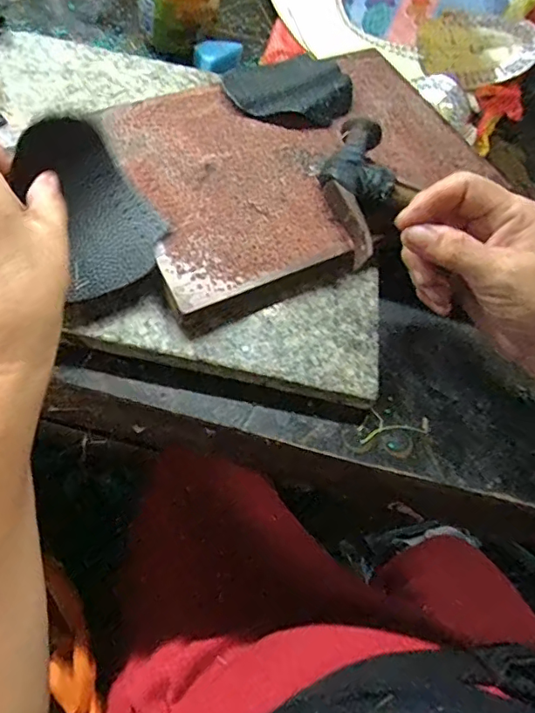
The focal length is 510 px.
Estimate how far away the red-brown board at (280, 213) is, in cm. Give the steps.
Opposite edges: (169, 295), (496, 169)
Physical size ≈ 26.0 cm
Apparent size = √((496 − 169)² + (295 − 169)²) = 350 px
Distance = focal length × physical size ÷ apparent size = 510 × 26.0 ÷ 350 = 37.9 cm
